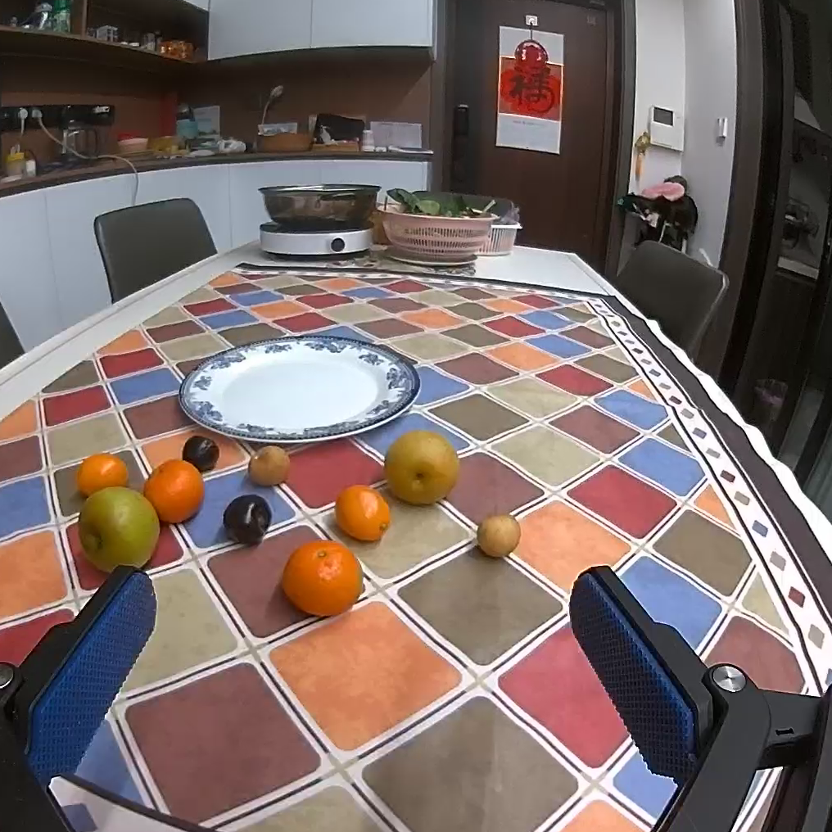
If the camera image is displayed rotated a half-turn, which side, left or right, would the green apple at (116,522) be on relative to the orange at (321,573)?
right

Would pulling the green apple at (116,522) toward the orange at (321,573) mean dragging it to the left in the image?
no

